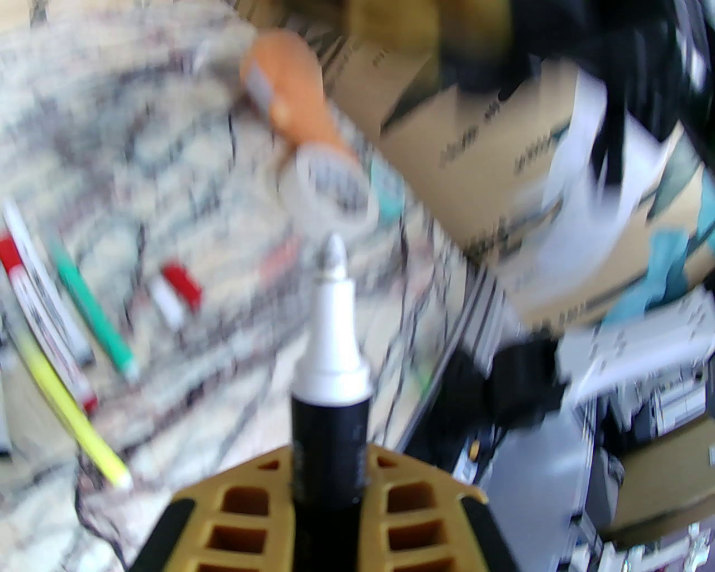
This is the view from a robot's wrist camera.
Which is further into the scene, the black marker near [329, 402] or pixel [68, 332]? Pixel [68, 332].
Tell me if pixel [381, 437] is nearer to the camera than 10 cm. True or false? False.
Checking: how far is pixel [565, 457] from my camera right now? 52.2 cm.
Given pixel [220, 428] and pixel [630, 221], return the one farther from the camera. Pixel [630, 221].
